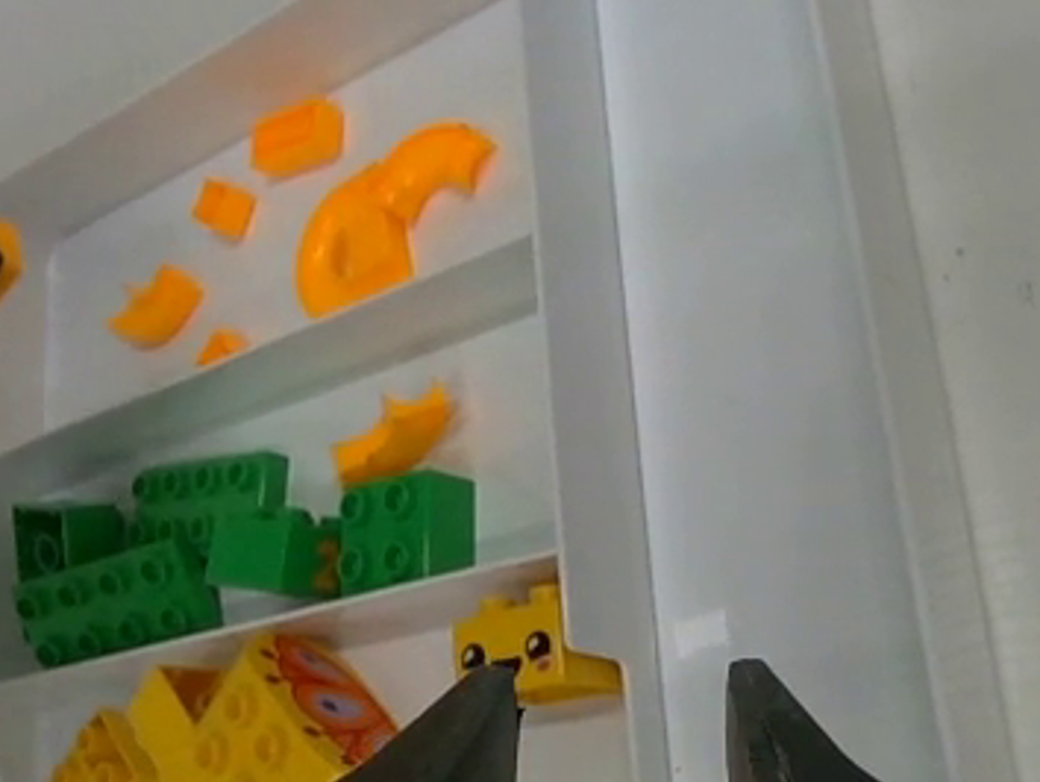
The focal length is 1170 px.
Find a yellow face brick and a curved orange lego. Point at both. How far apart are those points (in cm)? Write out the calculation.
Yellow face brick: pixel (515, 633), depth ≈ 26.3 cm
Curved orange lego: pixel (168, 301), depth ≈ 39.5 cm
Offset across the image ≈ 17.0 cm
Depth offset = 39.5 − 26.3 = 13.2 cm
Straight-line distance = √(offset across the image² + depth offset²) = √(17.0² + 13.2²) = 21.5 cm
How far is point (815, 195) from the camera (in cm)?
28.0
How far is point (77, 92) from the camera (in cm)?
46.1
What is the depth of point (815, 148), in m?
0.282
